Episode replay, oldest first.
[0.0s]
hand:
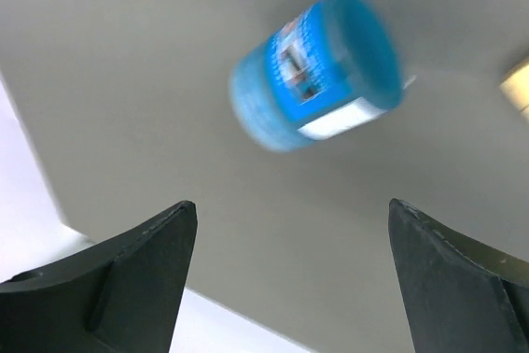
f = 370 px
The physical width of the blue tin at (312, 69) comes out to 5.9 cm.
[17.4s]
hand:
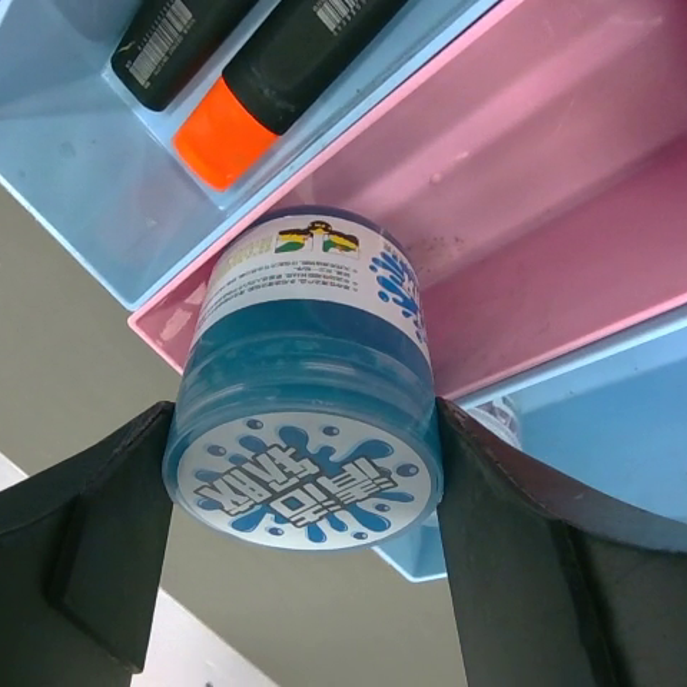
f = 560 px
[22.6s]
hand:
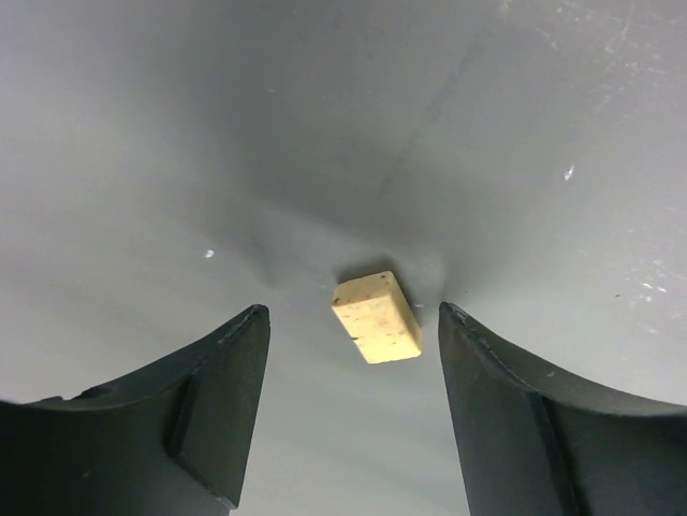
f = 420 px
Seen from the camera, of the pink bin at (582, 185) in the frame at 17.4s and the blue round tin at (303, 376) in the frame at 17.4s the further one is the pink bin.
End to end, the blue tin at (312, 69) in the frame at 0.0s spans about 8.9 cm.
